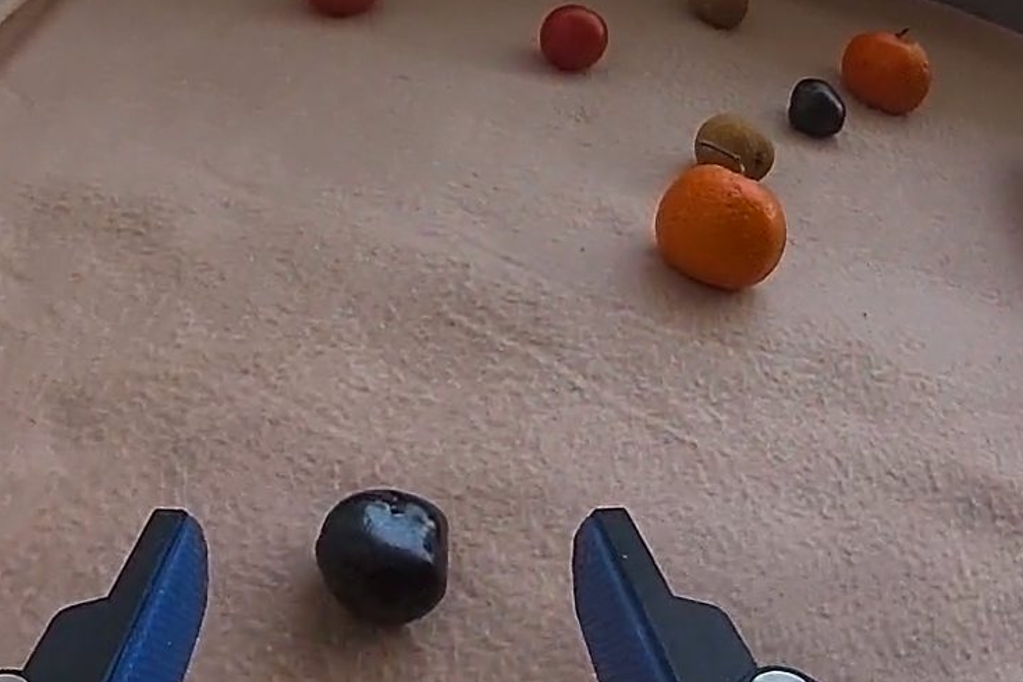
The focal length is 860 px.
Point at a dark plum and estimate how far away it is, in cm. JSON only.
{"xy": [382, 556], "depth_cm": 14.3}
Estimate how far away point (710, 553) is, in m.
0.167
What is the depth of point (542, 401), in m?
0.193
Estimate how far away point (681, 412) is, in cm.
19.5
